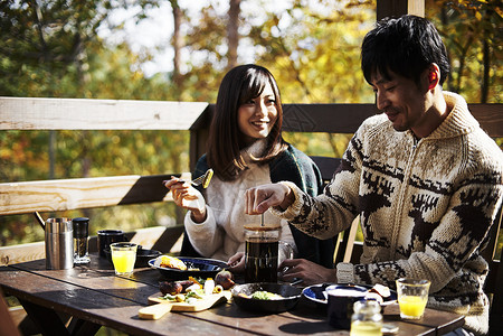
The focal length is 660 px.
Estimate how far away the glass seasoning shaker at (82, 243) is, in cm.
243.0
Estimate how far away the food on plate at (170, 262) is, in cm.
219.7
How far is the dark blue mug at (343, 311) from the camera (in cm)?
164.2
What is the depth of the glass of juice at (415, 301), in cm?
168.9
